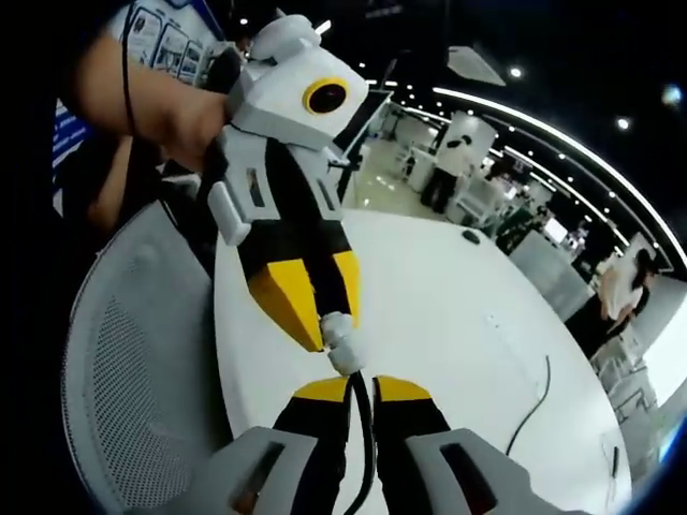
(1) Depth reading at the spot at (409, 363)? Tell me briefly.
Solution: 33.9 centimeters.
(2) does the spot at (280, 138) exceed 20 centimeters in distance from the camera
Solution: no
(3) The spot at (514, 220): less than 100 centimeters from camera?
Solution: no
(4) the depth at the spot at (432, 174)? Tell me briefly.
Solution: 341.5 centimeters.
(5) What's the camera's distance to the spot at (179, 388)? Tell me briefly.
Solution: Around 17.6 centimeters.
